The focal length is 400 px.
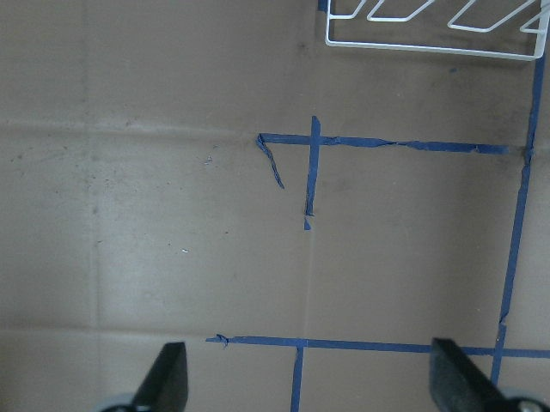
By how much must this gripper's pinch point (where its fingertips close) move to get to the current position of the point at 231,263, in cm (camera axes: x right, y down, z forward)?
(-6.4, 0.9, 30.3)

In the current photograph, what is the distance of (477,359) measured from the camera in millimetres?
480

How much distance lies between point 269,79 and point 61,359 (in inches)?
16.32

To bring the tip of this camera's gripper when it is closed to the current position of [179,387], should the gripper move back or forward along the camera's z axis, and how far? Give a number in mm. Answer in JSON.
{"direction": "back", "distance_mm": 26}

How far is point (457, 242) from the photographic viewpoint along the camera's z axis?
1.499 feet

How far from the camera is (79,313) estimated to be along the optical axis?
47.5cm

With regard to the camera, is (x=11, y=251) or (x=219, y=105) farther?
(x=11, y=251)

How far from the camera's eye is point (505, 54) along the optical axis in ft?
1.371

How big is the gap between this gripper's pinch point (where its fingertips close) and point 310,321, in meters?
0.324

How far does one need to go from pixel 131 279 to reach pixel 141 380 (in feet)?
0.426

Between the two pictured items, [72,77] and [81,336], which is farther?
[81,336]

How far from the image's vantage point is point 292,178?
44.7 centimetres

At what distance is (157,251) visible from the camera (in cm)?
46.2

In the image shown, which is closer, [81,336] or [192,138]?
[192,138]

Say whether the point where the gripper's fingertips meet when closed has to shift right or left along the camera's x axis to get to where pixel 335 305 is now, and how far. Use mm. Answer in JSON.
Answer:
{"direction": "right", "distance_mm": 57}

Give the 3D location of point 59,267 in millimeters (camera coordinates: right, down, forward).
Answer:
(-253, 72, 465)

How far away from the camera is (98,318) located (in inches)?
18.71

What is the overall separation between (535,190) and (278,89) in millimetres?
308

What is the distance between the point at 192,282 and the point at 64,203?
6.71 inches

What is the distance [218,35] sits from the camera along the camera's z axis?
42.4cm

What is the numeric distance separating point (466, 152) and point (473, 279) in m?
0.148

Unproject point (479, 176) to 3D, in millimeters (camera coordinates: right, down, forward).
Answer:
(226, -33, 445)

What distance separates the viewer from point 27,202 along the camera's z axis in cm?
45.3

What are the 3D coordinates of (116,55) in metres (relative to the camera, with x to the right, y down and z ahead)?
(-0.172, -0.162, 0.427)
